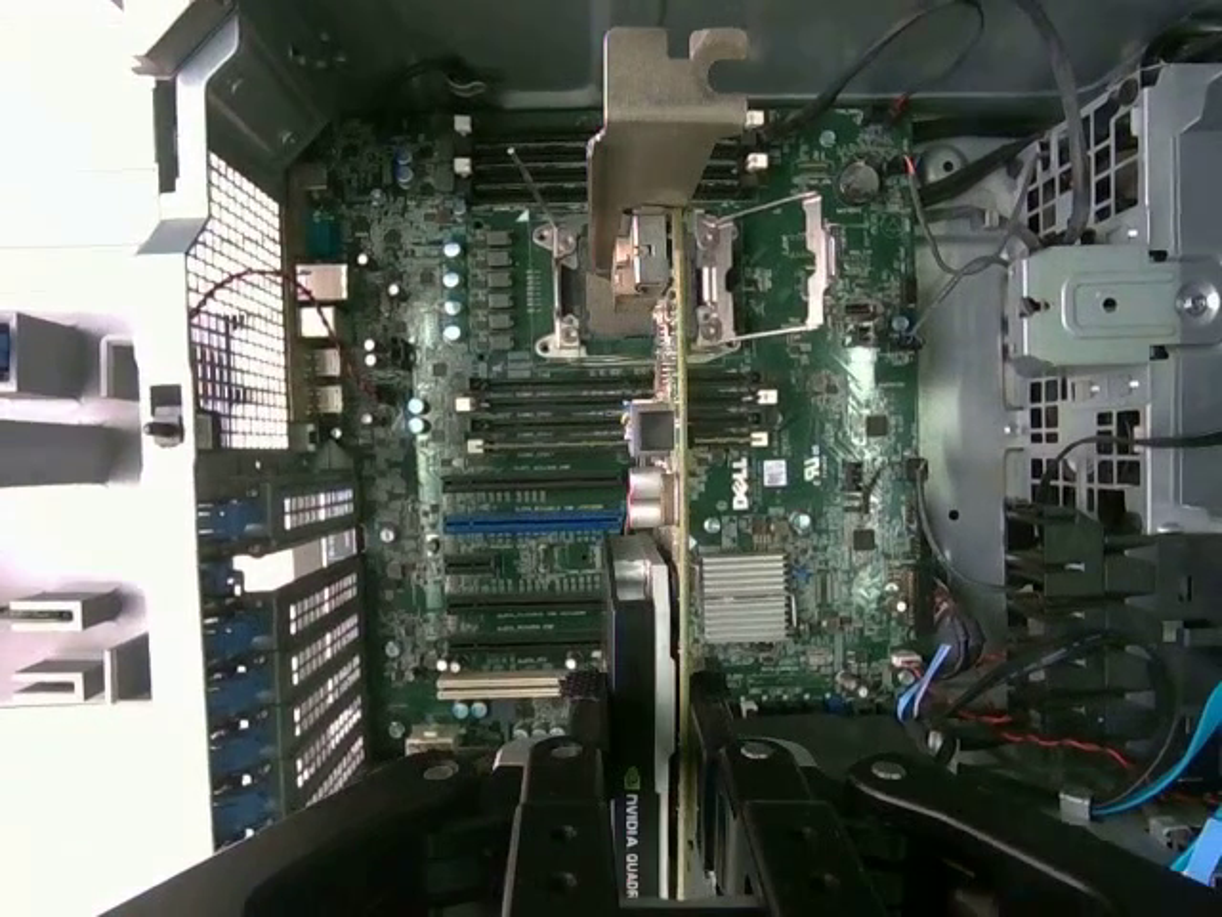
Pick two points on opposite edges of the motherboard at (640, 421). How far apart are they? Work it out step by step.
Physical size ≈ 29.4 cm
Endpoints: (341, 439), (915, 406)
Apparent size = √((915 − 341)² + (439 − 406)²) = 575 px
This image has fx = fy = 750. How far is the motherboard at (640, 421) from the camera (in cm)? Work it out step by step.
Distance = focal length × physical size ÷ apparent size = 750 × 29.4 ÷ 575 = 38.3 cm
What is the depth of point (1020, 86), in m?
0.369
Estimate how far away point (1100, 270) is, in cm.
30.8
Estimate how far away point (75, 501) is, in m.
0.395
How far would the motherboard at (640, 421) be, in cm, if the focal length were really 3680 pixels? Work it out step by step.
Distance = focal length × physical size ÷ apparent size = 3680 × 29.4 ÷ 575 = 188.2 cm
